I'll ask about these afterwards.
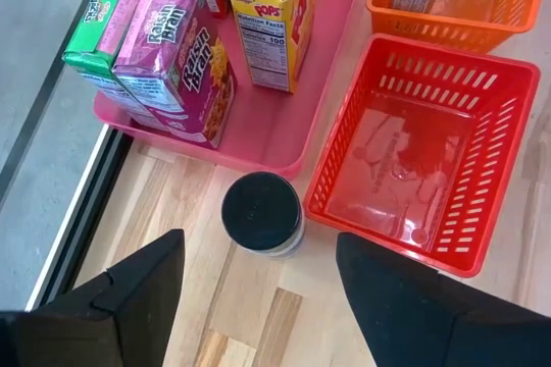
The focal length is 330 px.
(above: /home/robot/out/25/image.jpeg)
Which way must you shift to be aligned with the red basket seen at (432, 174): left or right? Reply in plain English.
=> To line up with the red basket seen at (432, 174), the gripper must shift right.
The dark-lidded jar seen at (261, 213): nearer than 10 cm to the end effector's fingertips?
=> Yes.
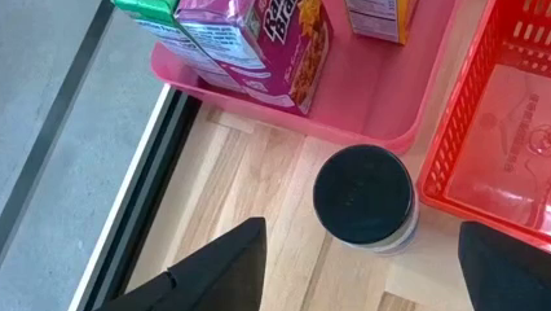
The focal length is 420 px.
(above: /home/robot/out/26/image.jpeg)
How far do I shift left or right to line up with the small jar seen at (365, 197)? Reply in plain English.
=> The TCP must translate sideways to align with the small jar seen at (365, 197), by 0.7 cm right.
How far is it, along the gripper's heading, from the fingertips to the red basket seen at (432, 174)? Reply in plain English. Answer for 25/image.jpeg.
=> Counting only the direction the gripper points, the red basket seen at (432, 174) is ahead of the jaw tips by 16.0 cm.
